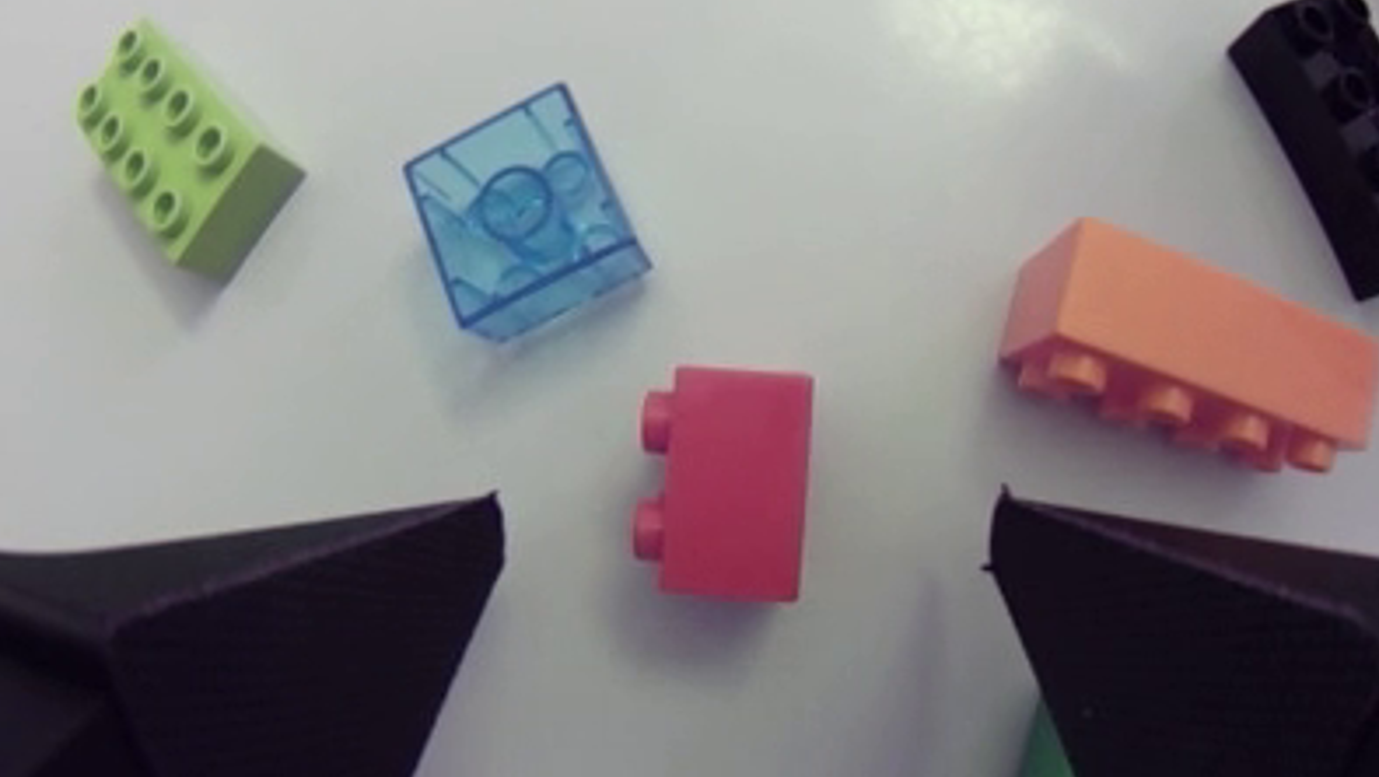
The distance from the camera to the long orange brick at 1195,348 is 10.4 centimetres.
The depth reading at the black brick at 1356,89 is 12.3 centimetres.
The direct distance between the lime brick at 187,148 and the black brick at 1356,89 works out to 24.1 centimetres.
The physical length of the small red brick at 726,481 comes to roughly 3.1 centimetres.
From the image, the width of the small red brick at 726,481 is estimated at 1.9 centimetres.
